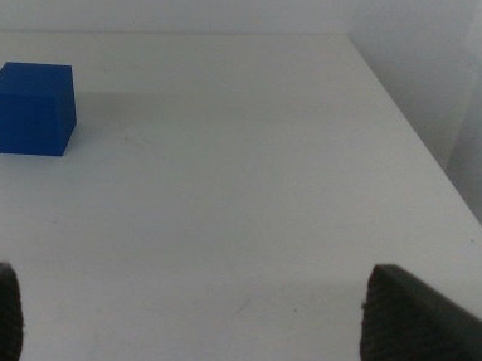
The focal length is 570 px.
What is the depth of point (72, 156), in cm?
43.1
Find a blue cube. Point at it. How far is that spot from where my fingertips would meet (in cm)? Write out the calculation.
Where the fingertips would meet: pixel (196, 300), depth ≈ 11.9 cm
Blue cube: pixel (29, 93), depth ≈ 39.9 cm
Forward = object depth - fingertip depth = 39.9 - 11.9 = 28.0 cm
Right of the fingertips ≈ -10.2 cm
Down from the fingertips ≈ -7.0 cm
Total distance = √(forward² + right² + down²) = √(28.0² + (-10.2)² + (-7.0)²) = 30.6 cm
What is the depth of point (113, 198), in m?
0.391
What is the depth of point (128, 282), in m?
0.326
